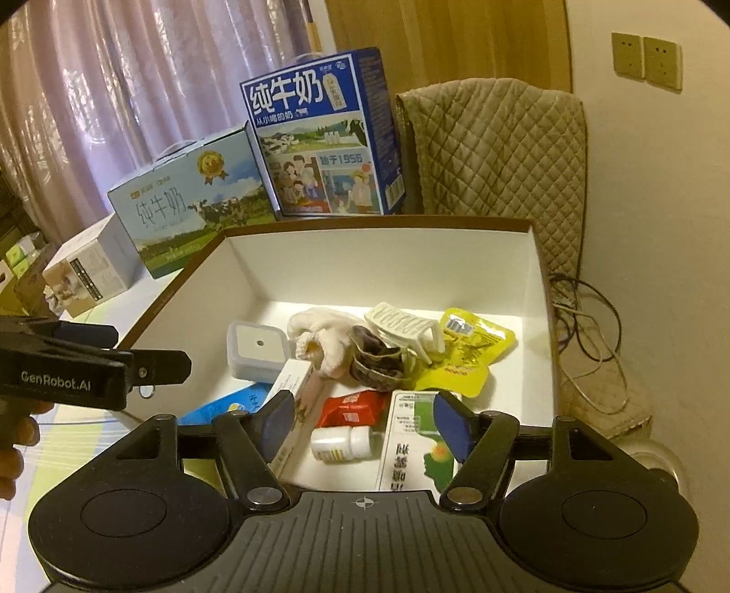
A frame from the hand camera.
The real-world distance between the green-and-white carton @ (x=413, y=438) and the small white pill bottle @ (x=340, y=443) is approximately 2.3 inches.
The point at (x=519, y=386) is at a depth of 11.1 inches.
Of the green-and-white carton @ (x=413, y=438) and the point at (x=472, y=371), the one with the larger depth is the point at (x=472, y=371).
